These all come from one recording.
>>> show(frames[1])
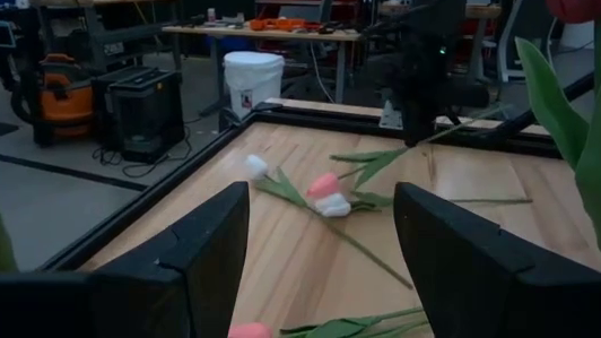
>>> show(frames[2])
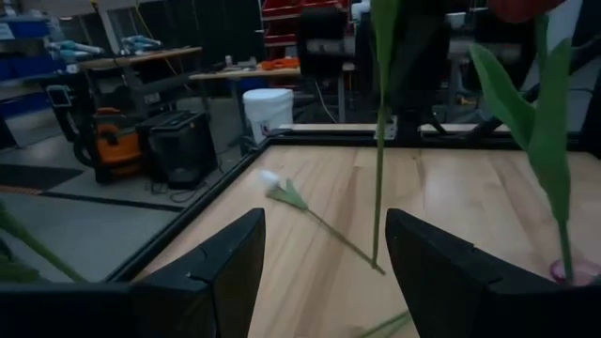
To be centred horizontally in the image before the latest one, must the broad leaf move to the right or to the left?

left

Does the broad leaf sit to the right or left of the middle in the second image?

right

